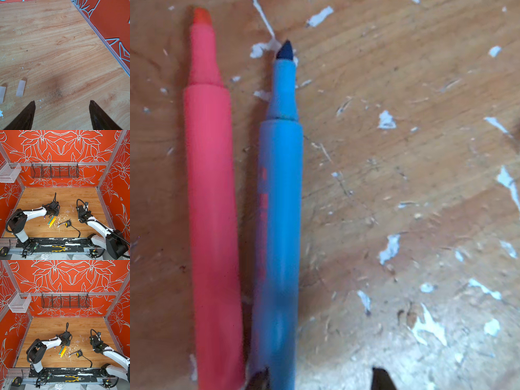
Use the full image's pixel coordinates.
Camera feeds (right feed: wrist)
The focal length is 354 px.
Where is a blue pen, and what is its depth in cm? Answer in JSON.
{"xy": [280, 234], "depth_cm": 11.6}
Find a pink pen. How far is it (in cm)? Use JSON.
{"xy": [212, 234], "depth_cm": 11.6}
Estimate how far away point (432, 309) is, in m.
0.135
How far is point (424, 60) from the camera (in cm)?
13.4
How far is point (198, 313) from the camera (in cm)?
11.6
